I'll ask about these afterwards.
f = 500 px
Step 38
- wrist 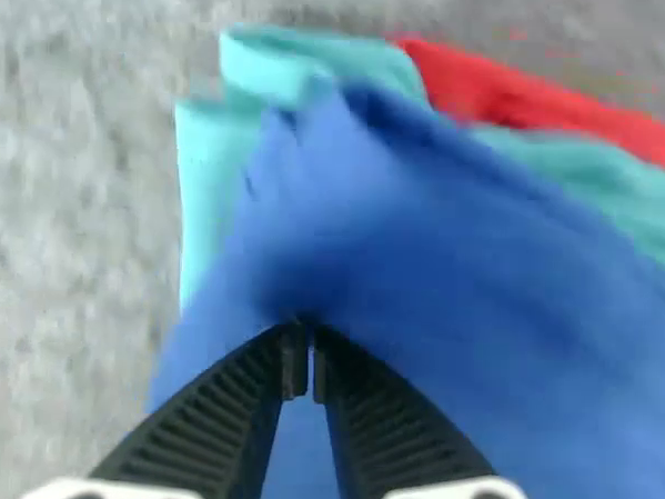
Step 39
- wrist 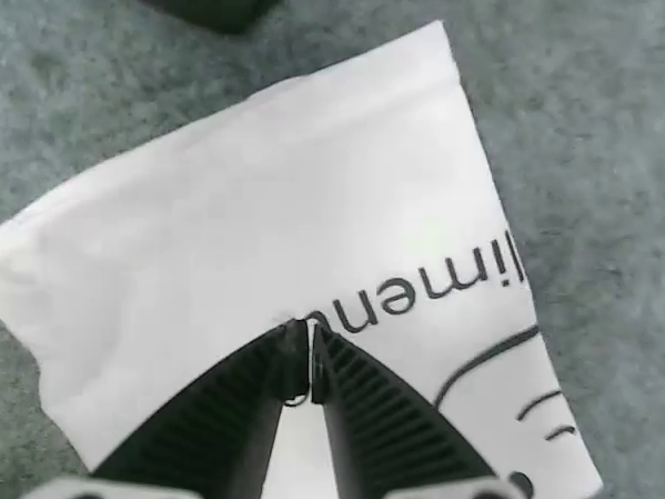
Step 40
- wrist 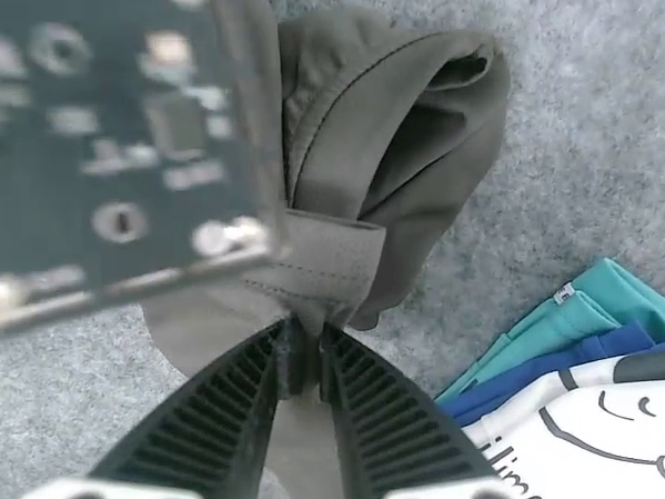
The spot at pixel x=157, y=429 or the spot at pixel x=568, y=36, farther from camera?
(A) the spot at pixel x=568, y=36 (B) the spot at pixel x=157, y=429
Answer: (A) the spot at pixel x=568, y=36
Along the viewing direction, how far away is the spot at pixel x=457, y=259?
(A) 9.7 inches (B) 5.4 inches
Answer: (A) 9.7 inches
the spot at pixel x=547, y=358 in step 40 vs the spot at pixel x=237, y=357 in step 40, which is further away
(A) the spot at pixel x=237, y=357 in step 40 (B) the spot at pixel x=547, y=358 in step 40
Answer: (B) the spot at pixel x=547, y=358 in step 40
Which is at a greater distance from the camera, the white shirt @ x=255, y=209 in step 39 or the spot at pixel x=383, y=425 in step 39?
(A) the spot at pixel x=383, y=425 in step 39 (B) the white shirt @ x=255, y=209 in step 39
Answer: (B) the white shirt @ x=255, y=209 in step 39
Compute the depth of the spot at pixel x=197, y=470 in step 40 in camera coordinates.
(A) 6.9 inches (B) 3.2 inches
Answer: (B) 3.2 inches
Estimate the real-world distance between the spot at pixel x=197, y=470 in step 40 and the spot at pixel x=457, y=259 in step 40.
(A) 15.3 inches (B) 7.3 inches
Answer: (B) 7.3 inches
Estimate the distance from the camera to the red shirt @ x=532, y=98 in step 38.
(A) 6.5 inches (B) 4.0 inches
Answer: (A) 6.5 inches
